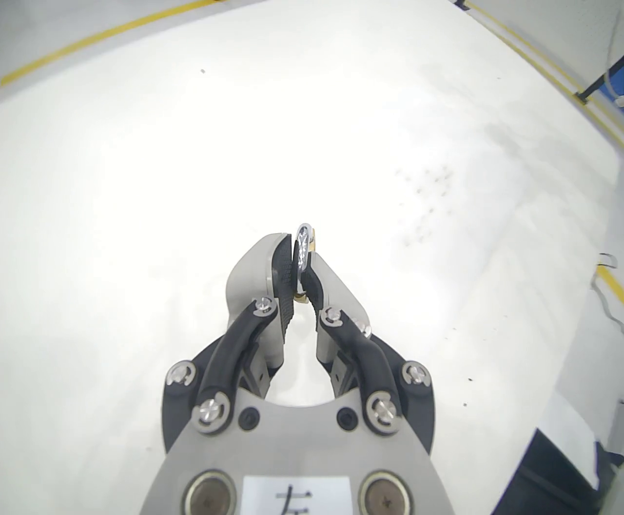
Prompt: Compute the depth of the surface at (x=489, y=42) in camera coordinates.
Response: 16.0 in

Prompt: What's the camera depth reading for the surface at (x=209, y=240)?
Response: 7.7 in

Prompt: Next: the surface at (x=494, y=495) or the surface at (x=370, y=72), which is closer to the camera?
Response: the surface at (x=494, y=495)

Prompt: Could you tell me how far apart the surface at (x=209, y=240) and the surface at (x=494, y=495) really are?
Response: 12.9 in

